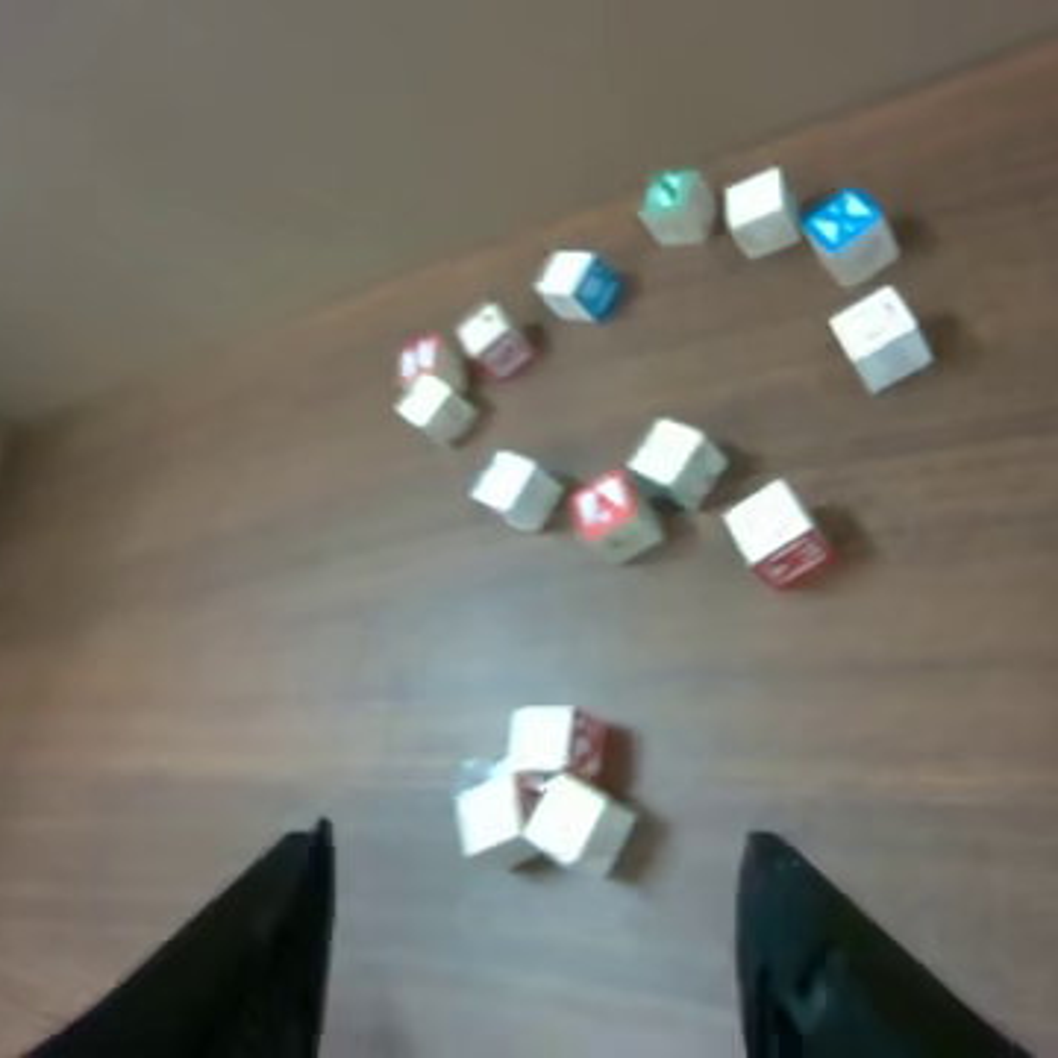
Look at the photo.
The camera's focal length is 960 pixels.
How far apart, point to point, are the red-lettered cube at (774,533) and the pale cube at (880,336) (meters)? A rough figure will do. Just the number.
0.10
0.01 m of clearance, enough for the red-lettered cube at (774,533)? Yes or no?
No
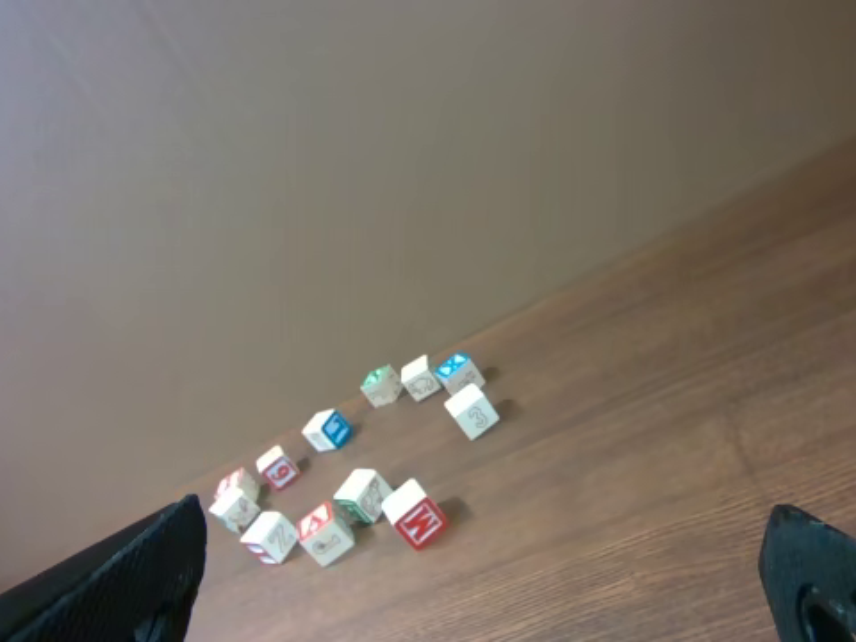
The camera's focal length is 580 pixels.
How far apart, point to point, are the pale cube at (471,409) and the red-lettered cube at (414,516) (meters)? A rough figure will do. Just the number.
0.10
